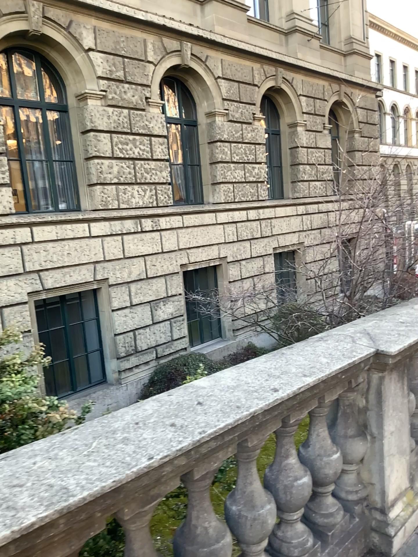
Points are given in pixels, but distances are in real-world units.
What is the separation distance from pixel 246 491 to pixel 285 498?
287 mm

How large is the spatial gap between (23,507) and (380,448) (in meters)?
1.82

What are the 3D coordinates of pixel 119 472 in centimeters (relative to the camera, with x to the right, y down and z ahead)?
(-21, 47, 109)

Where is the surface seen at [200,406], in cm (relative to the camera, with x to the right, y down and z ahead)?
(-2, 42, 143)

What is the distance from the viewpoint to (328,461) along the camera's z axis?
6.83ft

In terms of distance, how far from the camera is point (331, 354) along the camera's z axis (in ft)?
6.47

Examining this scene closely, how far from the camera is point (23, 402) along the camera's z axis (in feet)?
6.36

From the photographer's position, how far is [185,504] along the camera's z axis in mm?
2031

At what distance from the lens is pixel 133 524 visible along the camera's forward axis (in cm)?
130

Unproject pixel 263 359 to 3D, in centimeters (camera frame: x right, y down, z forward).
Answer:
(24, 37, 196)

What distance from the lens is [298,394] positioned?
1660mm

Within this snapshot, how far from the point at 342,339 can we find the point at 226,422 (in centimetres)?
100

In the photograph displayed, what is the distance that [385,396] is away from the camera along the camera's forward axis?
7.19 ft

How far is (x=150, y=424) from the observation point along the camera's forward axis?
1.30 meters

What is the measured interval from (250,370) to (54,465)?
0.88 meters

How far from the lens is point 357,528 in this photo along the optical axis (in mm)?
2209
